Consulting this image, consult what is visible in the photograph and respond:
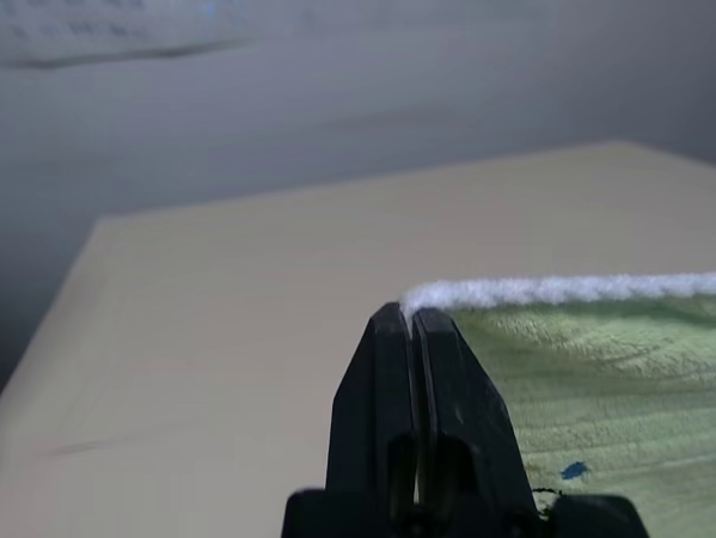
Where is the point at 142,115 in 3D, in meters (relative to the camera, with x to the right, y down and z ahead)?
(-0.594, -0.424, 1.297)

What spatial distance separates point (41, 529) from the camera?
34.6 centimetres

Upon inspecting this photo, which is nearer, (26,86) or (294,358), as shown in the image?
(294,358)

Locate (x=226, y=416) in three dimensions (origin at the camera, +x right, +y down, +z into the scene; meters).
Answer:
(-0.121, 0.135, 0.433)

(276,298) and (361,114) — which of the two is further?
(361,114)

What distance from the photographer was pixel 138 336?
555 mm

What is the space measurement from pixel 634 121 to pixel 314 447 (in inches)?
63.22

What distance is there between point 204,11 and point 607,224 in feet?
3.594

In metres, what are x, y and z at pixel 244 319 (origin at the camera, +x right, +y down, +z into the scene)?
(-0.137, 0.062, 0.573)

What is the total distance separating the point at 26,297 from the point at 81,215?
0.328m

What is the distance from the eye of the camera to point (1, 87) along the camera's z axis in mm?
1201

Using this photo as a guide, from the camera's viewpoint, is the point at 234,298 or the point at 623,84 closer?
the point at 234,298

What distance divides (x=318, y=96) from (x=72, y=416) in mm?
1123

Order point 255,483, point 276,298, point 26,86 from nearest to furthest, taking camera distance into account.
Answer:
point 255,483, point 276,298, point 26,86

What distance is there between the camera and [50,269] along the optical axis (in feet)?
4.683

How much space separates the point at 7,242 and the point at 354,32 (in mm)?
1161

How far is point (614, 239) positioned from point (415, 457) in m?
0.736

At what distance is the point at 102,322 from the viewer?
1.937 ft

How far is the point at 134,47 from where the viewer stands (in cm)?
121.8

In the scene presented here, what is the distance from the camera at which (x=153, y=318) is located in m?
0.587

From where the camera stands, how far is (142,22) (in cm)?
119.7

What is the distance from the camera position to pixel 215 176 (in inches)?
55.55

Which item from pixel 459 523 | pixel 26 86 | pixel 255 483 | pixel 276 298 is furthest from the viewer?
pixel 26 86
